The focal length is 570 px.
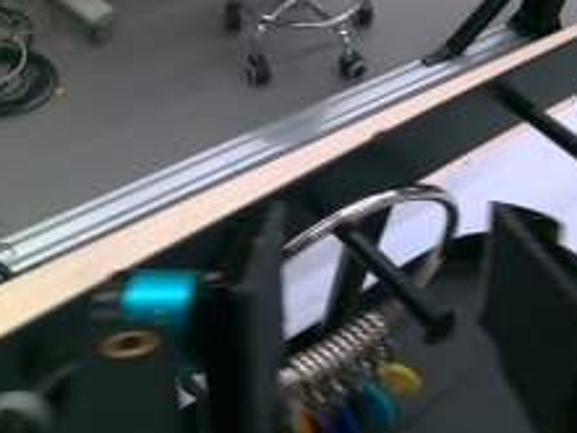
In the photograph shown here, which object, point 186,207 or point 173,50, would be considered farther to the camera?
point 173,50

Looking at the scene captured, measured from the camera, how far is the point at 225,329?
0.249 ft

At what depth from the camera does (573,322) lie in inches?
2.90

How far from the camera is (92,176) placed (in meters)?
1.24

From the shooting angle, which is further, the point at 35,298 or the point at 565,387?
the point at 35,298

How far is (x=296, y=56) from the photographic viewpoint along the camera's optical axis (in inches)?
58.09

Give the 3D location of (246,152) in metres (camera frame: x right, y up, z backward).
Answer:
(-0.090, 0.143, -1.284)

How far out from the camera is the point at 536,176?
376mm

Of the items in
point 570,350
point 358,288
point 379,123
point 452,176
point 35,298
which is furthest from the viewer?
point 379,123

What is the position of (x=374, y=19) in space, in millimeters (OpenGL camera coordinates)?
(245, 555, -1586)

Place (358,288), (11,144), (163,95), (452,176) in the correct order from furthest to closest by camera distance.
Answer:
(163,95), (11,144), (452,176), (358,288)

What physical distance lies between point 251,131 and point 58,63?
1.711 feet

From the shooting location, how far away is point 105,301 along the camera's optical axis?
0.258ft

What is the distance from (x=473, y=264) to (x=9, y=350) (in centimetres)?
28.3

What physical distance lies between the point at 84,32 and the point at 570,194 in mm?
1416

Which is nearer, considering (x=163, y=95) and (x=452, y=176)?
(x=452, y=176)

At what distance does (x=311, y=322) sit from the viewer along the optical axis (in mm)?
309

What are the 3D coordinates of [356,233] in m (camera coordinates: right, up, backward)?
(0.015, -0.004, -0.121)

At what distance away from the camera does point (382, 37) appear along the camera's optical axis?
1.54m

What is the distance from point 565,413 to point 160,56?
149.4cm

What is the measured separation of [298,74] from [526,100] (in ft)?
4.35

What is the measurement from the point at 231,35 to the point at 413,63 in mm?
489

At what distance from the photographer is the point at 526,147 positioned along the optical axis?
1.282ft
